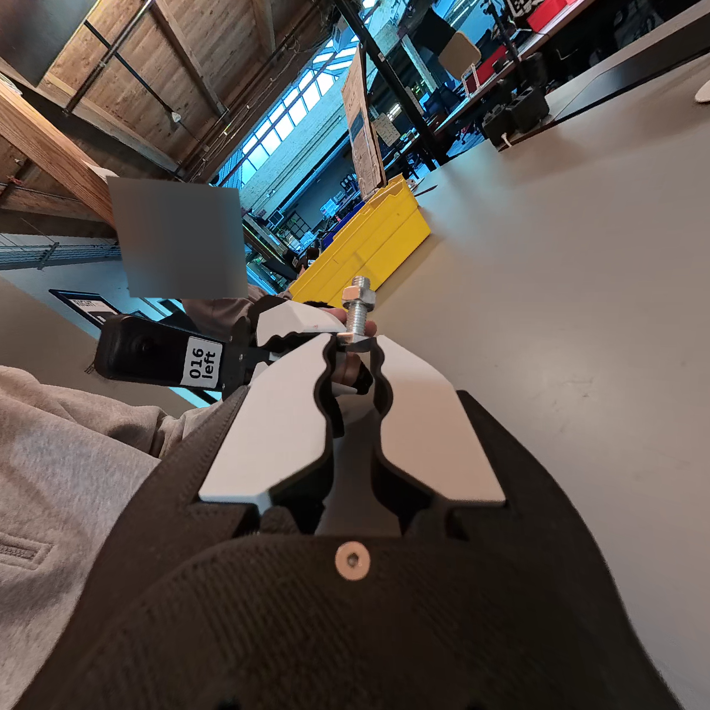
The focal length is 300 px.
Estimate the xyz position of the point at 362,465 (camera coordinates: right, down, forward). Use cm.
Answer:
(0.6, 9.2, 24.8)

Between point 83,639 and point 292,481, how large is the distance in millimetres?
38

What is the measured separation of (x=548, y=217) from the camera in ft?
0.989

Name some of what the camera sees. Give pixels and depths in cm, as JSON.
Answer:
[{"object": "silver bolt", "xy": [356, 322], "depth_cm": 14.5}, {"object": "hex nut", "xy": [359, 296], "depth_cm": 14.4}]

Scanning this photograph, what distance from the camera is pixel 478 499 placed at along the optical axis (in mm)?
65

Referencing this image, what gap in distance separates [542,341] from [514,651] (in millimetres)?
197

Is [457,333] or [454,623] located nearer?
[454,623]

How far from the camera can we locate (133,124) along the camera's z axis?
397.4cm

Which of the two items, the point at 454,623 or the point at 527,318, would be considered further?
the point at 527,318

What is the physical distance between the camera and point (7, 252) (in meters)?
3.098

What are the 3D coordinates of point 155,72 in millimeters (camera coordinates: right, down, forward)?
(-2435, -3446, 3636)

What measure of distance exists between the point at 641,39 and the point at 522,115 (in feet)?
0.530

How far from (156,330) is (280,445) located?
188 mm

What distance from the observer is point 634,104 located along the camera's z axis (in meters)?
0.330

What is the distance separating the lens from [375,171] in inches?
46.57

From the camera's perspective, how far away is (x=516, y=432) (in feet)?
0.557

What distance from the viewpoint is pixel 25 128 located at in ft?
4.979

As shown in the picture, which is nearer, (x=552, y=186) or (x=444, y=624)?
(x=444, y=624)
